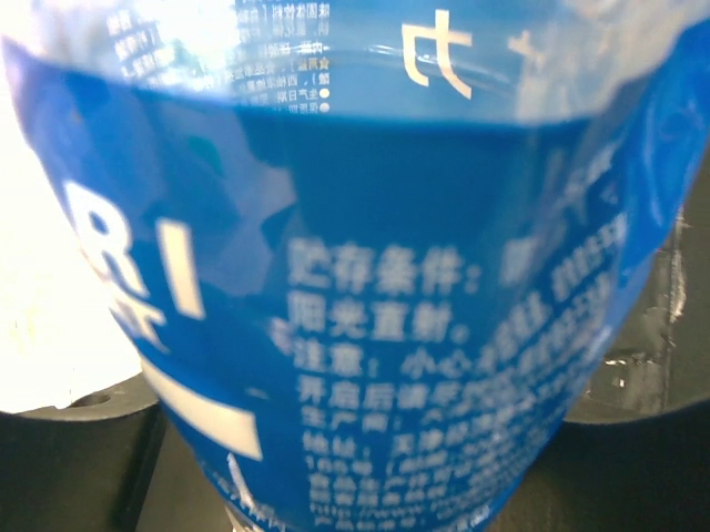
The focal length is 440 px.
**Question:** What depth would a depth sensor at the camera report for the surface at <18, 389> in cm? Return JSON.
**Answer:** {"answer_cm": 22.8}

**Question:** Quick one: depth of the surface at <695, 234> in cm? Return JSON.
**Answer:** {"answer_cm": 24.4}

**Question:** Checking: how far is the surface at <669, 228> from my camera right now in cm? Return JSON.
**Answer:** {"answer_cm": 24.5}

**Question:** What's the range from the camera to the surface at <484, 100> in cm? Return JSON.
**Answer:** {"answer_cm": 23.3}

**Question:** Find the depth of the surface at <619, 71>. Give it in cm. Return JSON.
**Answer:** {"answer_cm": 23.8}

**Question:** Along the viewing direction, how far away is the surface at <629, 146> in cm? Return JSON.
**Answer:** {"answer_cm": 23.3}

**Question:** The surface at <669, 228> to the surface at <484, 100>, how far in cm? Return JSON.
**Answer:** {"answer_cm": 13.0}

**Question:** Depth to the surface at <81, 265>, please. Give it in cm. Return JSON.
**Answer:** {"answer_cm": 23.1}

